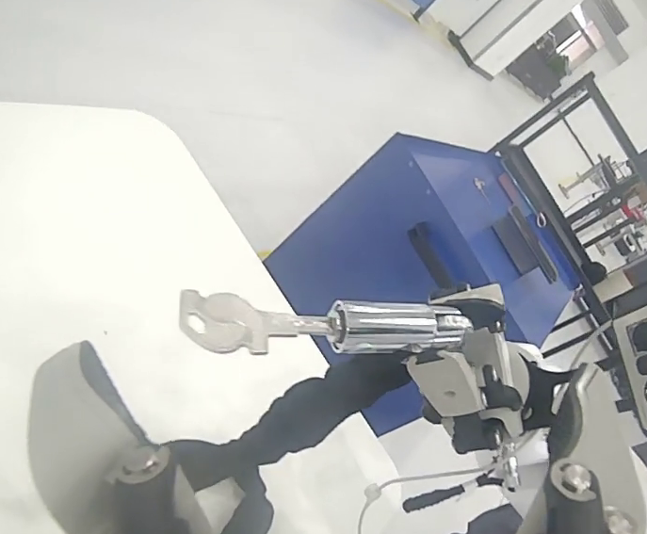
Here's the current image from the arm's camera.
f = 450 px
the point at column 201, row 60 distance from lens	209.3 centimeters
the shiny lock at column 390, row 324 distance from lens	15.1 centimeters
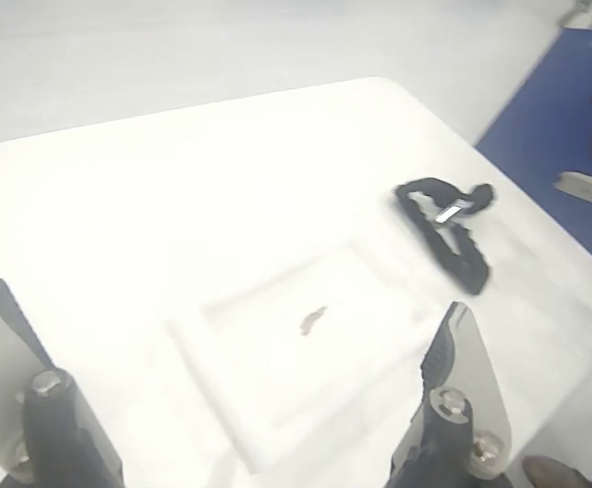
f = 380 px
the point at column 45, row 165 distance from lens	42.4 centimeters
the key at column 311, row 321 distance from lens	39.8 centimeters
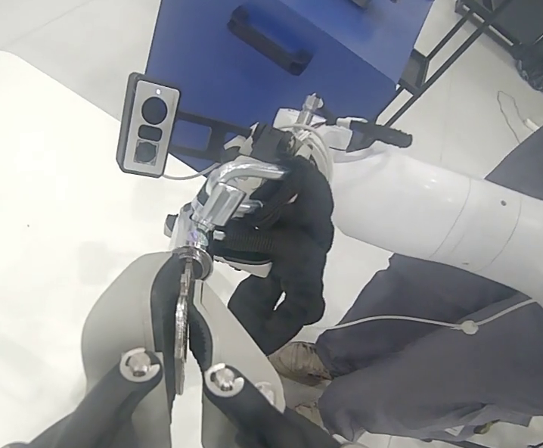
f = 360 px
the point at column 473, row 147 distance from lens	289.5 centimeters
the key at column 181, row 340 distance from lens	11.0 centimeters
